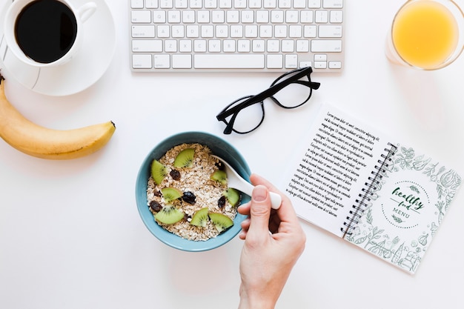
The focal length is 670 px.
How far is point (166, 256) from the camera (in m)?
0.883
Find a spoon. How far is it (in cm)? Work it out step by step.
Pixel: (245, 184)
Endpoints: (211, 155), (279, 206)
Apparent size = sqrt((279 - 211)**2 + (206 - 155)**2) = 85 px
True size ~ 10.6 cm
Depth = focal length * true size / apparent size = 670 * 10.6 / 85 = 83.6 cm
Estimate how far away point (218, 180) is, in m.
0.850
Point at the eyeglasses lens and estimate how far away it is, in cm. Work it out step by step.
Pixel: (293, 92)
Endpoints: (275, 98), (310, 87)
Apparent size = sqrt((310 - 275)**2 + (98 - 87)**2) = 37 px
True size ~ 4.8 cm
Depth = focal length * true size / apparent size = 670 * 4.8 / 37 = 86.9 cm
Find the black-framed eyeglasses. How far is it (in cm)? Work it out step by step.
Pixel: (277, 92)
Endpoints: (225, 124), (310, 78)
Apparent size = sqrt((310 - 225)**2 + (124 - 78)**2) = 97 px
True size ~ 12.6 cm
Depth = focal length * true size / apparent size = 670 * 12.6 / 97 = 87.0 cm
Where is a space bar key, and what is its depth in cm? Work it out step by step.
Pixel: (228, 61)
Endpoints: (193, 61), (264, 61)
Apparent size = 264 - 193 = 71 px
True size ~ 9.1 cm
Depth = focal length * true size / apparent size = 670 * 9.1 / 71 = 85.9 cm
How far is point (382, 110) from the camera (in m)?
0.885
